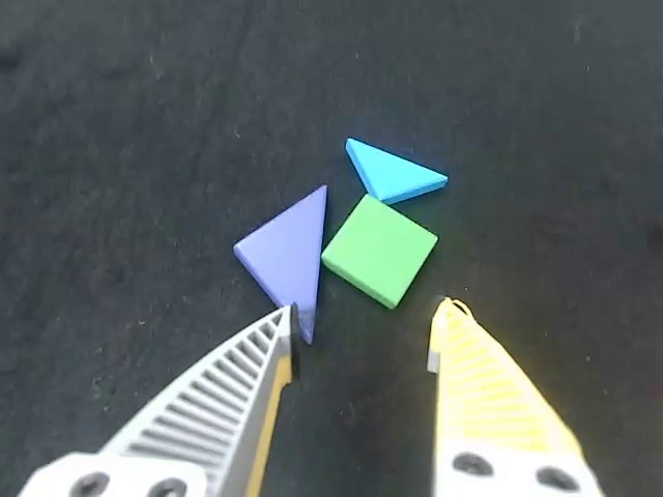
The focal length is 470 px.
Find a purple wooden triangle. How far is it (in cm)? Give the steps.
Pixel: (288, 256)
Endpoints: (236, 256), (319, 264)
Apparent size = sqrt((319 - 236)^2 + (264 - 256)^2) = 83 px
True size ≈ 3.2 cm
Distance = focal length * true size / apparent size = 470 * 3.2 / 83 = 18.1 cm
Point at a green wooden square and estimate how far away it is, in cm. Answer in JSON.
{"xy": [378, 250], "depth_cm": 18.5}
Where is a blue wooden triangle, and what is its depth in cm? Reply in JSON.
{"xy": [394, 173], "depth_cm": 20.1}
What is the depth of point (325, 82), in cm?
22.9
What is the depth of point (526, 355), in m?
0.18
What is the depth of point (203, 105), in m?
0.22
